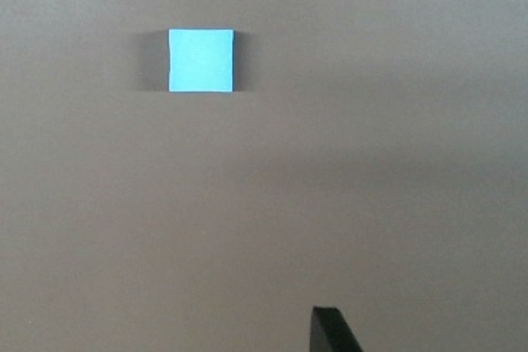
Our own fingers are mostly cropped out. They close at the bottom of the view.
- lateral and vertical TCP move to the light blue block at <200, 51>: 0.025 metres to the right and 0.107 metres up.
